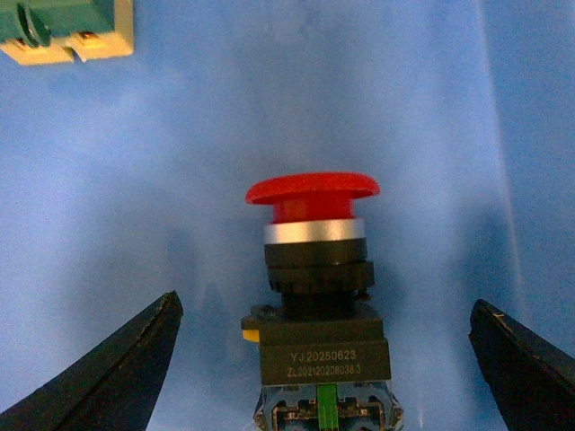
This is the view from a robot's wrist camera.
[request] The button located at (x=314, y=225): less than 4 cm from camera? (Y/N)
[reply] N
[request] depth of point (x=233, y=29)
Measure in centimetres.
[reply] 13.7 cm, roughly.
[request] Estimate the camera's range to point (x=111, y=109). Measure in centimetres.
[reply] I'd say 13.3 cm.
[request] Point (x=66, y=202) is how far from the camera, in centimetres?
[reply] 12.7 cm from the camera.
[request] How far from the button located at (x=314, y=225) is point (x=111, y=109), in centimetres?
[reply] I get 9.3 cm.
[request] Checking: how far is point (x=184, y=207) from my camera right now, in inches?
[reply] Somewhere near 5.0 in.
